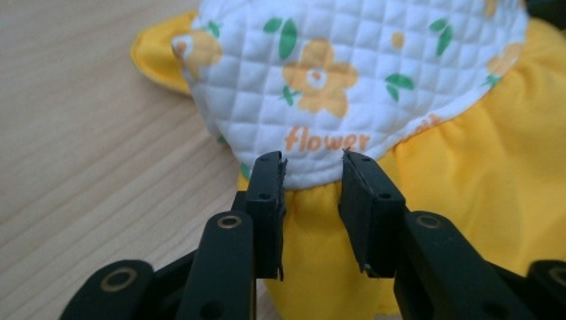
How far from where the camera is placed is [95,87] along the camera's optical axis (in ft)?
0.53

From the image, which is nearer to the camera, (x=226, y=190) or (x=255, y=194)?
(x=255, y=194)

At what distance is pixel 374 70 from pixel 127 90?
0.425 ft

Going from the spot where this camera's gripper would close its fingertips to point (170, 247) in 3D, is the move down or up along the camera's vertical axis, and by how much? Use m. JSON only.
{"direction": "down", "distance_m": 0.030}

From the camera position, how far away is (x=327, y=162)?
0.11 meters

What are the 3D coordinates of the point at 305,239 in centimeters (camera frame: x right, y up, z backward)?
(0.7, -2.7, -9.7)

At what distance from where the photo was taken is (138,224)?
0.417 ft

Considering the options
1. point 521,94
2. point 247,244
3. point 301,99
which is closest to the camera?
point 247,244

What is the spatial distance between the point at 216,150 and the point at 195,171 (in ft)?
0.05

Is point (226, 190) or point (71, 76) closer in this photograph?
point (226, 190)

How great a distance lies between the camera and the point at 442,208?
0.10m

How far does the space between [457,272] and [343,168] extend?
0.05 m

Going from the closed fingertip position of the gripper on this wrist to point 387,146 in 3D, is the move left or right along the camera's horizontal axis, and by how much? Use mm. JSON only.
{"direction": "right", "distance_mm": 32}

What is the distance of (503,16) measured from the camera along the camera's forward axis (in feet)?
0.49

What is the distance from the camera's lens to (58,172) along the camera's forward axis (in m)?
0.14

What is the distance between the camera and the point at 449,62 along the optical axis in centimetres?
13.2

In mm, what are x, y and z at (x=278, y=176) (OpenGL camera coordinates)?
(-1, -5, -88)

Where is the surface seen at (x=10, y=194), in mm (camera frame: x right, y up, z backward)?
(-127, -16, -134)

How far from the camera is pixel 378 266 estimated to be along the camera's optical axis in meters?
0.08

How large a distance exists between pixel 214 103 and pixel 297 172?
38mm

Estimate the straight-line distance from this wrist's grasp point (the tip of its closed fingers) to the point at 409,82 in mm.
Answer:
60

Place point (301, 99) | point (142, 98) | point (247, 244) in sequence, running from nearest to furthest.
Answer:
point (247, 244), point (301, 99), point (142, 98)

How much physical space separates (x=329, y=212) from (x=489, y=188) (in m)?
0.06

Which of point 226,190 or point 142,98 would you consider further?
point 142,98

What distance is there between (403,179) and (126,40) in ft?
0.57

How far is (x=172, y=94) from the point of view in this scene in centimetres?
15.7

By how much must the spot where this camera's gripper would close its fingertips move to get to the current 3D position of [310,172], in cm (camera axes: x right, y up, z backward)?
(0.0, 0.3, 0.7)
